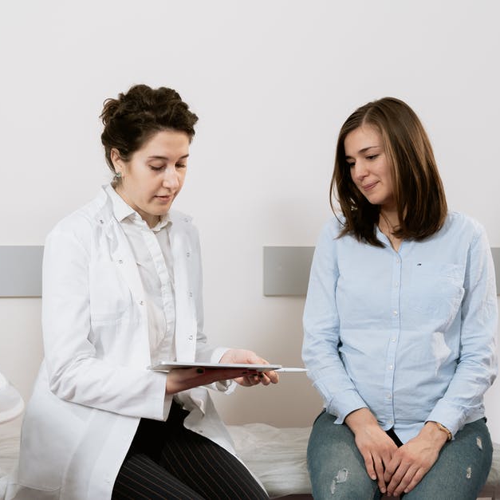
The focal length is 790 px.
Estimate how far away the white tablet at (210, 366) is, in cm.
135.5
